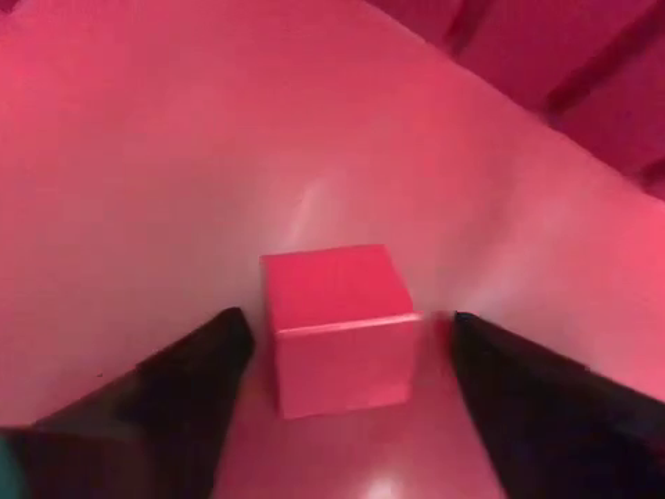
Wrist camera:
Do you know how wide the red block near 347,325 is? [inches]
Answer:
1.2 inches.
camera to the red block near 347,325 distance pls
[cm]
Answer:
8.7 centimetres.
